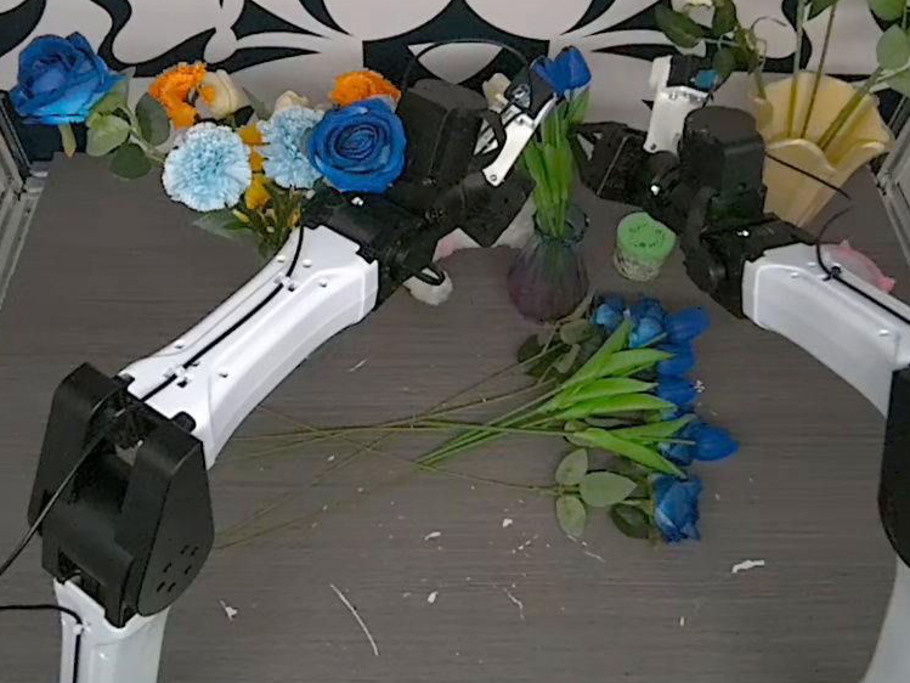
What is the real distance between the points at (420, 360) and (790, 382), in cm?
42.9
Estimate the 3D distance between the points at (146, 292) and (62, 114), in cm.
48.0
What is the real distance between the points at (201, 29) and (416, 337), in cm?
45.1
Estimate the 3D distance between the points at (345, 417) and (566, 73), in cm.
42.8
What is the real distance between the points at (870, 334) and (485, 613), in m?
0.460
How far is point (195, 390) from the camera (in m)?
0.516
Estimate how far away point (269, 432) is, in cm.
96.3
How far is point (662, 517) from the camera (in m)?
0.882
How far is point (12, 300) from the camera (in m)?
1.095
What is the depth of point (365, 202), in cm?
64.7
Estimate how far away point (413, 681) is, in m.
0.828
